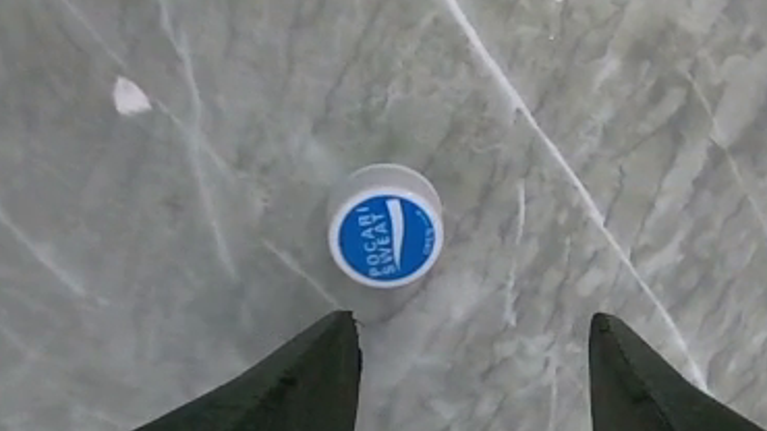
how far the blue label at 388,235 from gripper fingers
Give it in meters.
0.066 metres
